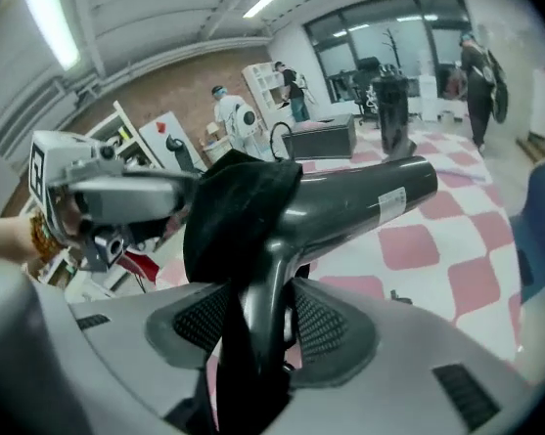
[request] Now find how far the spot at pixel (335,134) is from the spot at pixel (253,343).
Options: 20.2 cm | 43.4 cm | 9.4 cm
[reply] 43.4 cm
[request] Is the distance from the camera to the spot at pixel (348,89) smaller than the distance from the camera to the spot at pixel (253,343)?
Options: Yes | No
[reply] No
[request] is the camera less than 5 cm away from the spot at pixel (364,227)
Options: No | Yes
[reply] No
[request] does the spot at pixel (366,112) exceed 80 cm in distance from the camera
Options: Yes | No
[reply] Yes
